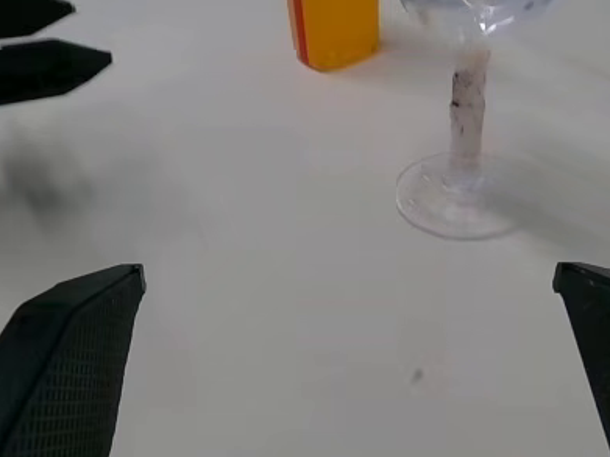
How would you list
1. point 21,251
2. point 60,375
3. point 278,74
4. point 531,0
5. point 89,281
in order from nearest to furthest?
point 60,375 < point 89,281 < point 531,0 < point 21,251 < point 278,74

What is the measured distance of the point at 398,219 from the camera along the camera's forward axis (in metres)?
0.296

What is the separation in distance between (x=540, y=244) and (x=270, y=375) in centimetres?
13.2

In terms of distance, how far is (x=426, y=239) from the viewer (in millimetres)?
283

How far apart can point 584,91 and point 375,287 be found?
19.3 centimetres

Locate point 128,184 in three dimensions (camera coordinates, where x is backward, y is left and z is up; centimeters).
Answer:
(-34.6, 10.0, 2.5)

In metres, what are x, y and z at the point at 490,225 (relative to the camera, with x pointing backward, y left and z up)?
(-0.284, -0.085, 0.001)

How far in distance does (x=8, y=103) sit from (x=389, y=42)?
0.854 feet

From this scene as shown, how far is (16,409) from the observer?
0.197 ft

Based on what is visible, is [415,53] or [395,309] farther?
[415,53]

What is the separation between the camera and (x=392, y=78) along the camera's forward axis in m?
0.399

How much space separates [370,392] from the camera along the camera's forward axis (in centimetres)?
22.7

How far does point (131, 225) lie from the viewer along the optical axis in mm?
318

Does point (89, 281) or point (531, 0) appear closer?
point (89, 281)

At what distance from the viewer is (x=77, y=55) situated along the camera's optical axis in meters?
0.289

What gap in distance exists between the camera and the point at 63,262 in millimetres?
303

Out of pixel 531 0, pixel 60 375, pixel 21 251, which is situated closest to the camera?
pixel 60 375

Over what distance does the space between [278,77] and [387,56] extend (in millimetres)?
76

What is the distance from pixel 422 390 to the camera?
225 mm

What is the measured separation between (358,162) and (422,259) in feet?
0.265

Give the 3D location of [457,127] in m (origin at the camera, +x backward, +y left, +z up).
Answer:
(-0.259, -0.064, 0.042)

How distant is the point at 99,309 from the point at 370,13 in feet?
1.197

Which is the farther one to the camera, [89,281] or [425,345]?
[425,345]
